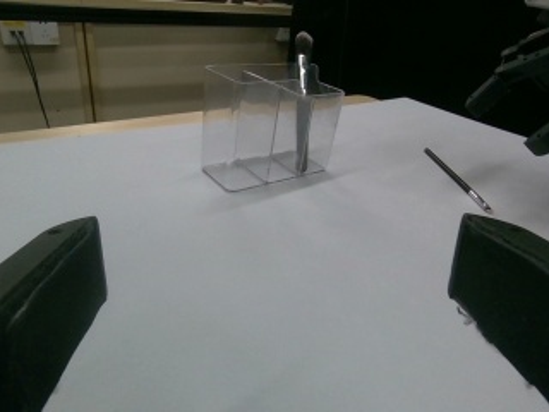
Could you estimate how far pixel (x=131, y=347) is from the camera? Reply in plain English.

Relative to the camera, pixel (x=131, y=347) sits at a depth of 7.4 in.

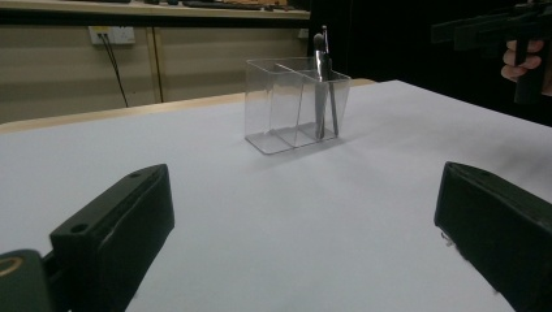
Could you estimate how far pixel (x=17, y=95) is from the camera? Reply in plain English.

Relative to the camera, pixel (x=17, y=95) sits at a depth of 44.4 in.

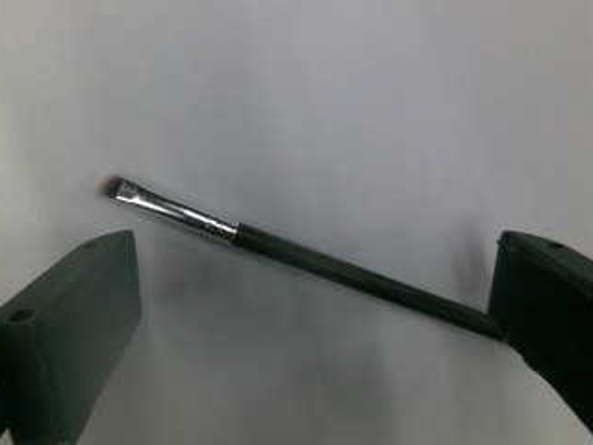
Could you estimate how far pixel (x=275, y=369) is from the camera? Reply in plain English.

Relative to the camera, pixel (x=275, y=369) sits at a depth of 4.3 in.

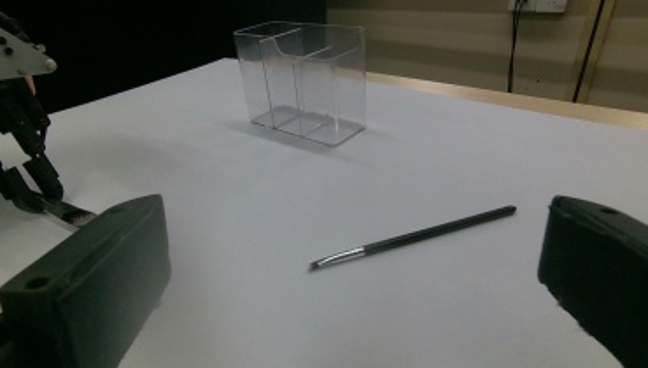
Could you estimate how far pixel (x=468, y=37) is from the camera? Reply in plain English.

Relative to the camera, pixel (x=468, y=37) sits at a depth of 56.5 in.

